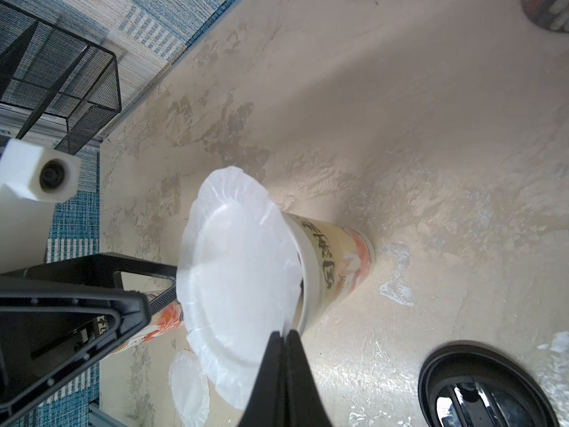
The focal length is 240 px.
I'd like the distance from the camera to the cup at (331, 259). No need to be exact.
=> about 0.15 m
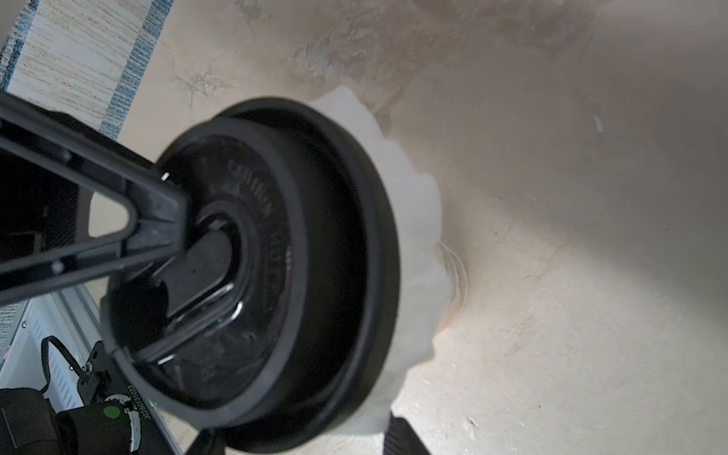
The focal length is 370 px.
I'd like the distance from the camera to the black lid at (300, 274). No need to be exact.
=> about 0.08 m
